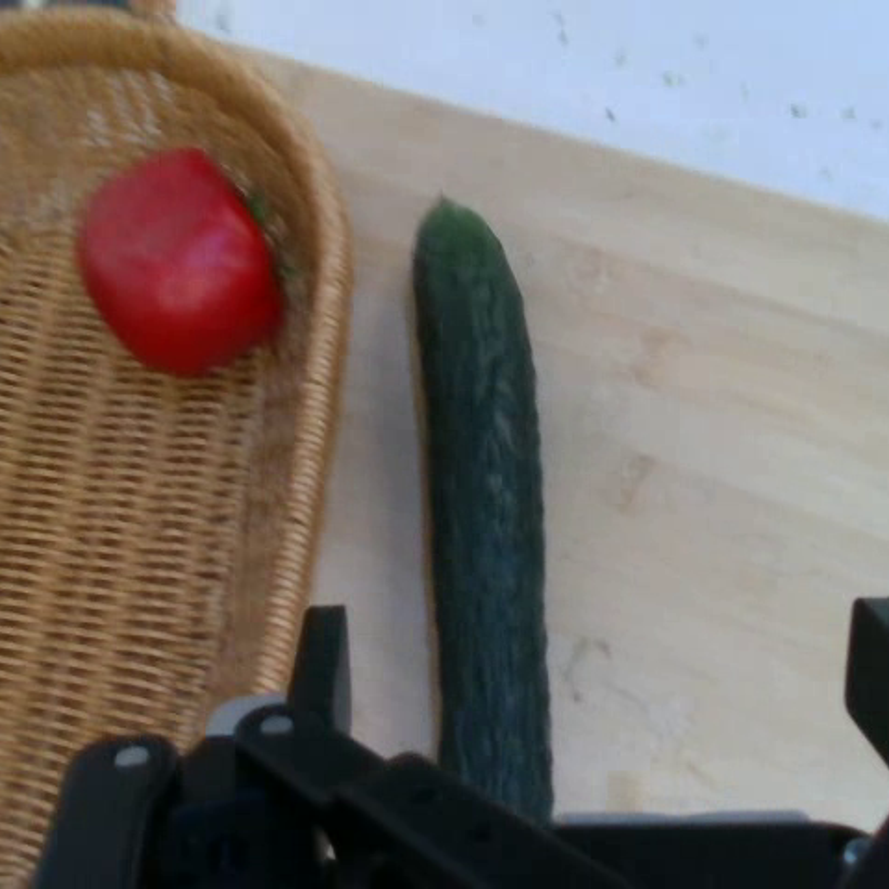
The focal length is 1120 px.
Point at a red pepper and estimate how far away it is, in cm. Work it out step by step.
Location: (176, 260)
Endpoints: (122, 174), (233, 358)
Span in pixels = sqrt((233 - 122)^2 + (358 - 174)^2) = 215 px
True span: about 7.2 cm
Distance from the camera = focal length * true span / span in pixels = 1120 * 7.2 / 215 = 37.5 cm
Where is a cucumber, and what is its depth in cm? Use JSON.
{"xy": [486, 538], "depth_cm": 34.6}
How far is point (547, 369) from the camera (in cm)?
41.7
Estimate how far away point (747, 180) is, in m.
0.45
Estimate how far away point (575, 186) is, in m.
0.45
